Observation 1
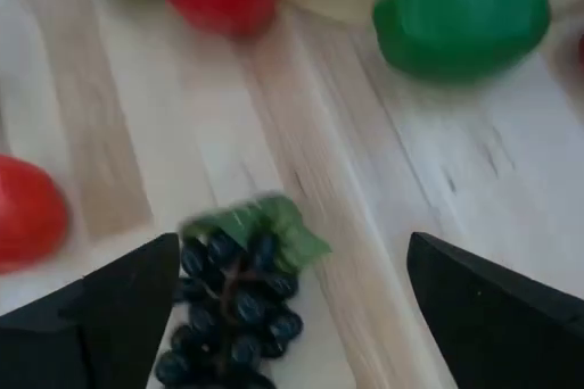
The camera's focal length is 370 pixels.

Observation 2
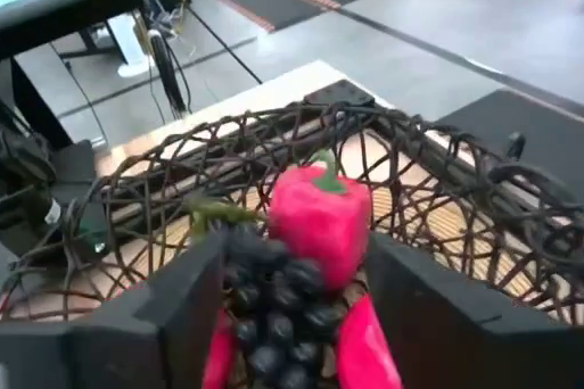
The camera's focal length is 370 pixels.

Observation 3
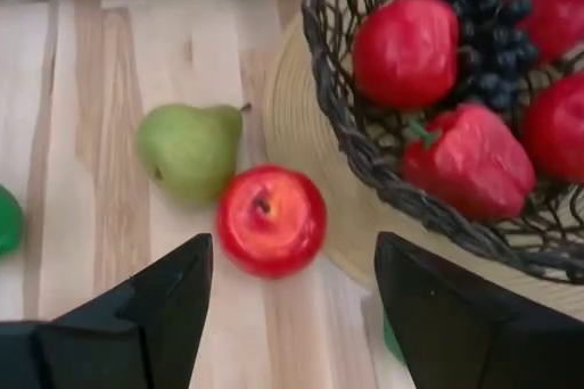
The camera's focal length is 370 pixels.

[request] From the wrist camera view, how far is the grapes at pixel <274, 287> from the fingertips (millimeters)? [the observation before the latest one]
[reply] 133 millimeters
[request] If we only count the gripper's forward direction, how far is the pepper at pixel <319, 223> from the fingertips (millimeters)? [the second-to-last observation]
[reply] 113 millimeters
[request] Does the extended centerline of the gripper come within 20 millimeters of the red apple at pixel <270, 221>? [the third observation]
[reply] no
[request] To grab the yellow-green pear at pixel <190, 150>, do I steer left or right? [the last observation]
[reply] left
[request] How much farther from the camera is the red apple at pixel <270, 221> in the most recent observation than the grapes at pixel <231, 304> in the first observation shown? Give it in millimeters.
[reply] 46 millimeters
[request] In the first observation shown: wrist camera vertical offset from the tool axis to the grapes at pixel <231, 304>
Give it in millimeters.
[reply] 67 millimeters down
